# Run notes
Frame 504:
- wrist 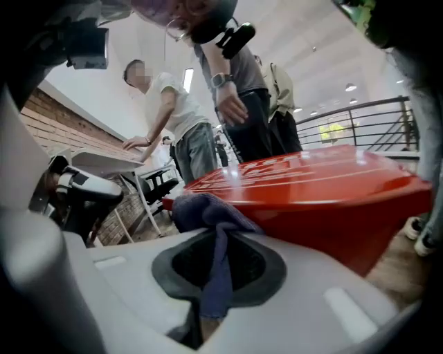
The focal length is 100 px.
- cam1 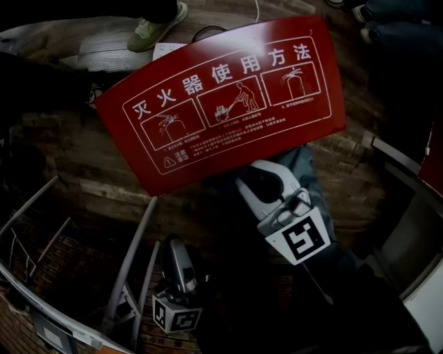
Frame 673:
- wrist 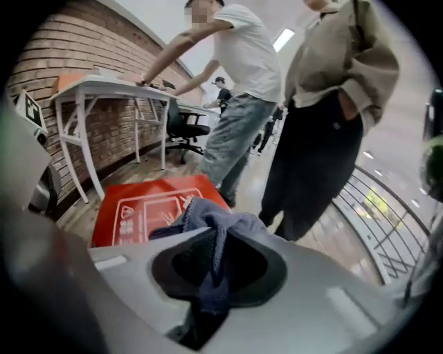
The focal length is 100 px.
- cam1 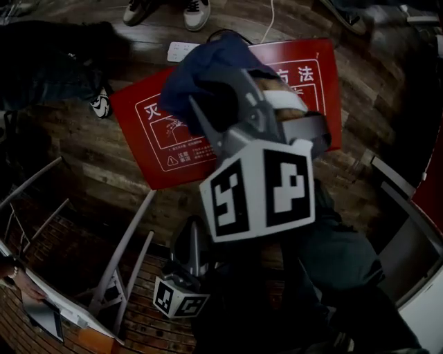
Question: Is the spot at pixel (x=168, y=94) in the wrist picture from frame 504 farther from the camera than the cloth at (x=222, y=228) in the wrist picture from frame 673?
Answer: yes

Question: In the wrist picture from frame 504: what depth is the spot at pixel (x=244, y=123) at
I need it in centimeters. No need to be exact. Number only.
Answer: 40

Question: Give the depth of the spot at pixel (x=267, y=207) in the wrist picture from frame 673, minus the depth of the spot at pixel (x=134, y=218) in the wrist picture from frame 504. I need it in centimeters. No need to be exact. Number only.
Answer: -62

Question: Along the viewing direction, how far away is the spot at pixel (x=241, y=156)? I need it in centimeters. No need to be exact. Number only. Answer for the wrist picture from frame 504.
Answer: 48

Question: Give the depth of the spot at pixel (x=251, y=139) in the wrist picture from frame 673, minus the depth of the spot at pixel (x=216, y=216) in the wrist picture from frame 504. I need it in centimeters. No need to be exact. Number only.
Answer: 48

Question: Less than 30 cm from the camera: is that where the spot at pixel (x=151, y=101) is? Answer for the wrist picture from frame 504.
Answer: no

